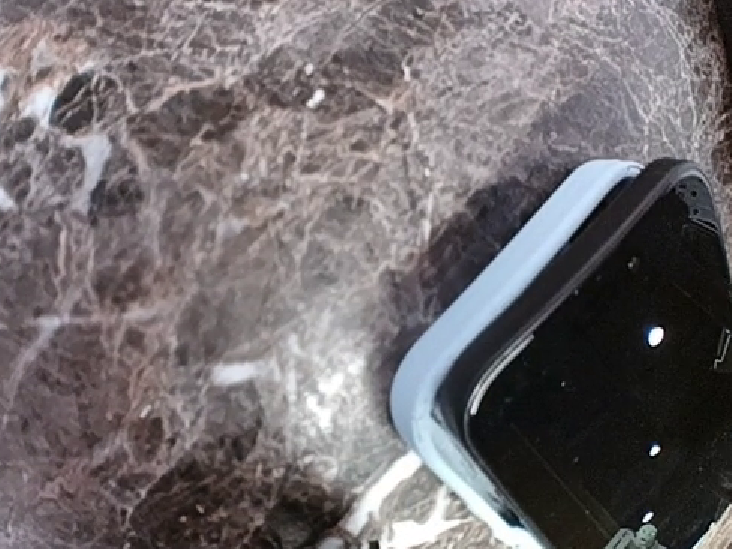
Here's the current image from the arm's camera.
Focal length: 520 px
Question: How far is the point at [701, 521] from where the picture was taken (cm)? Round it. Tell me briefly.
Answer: Close to 14 cm.

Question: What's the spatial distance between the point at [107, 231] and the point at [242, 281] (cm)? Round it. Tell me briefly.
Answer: Just about 2 cm.

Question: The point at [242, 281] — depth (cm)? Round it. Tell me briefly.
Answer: Around 8 cm.

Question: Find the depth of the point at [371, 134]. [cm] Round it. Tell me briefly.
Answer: Maybe 8 cm.

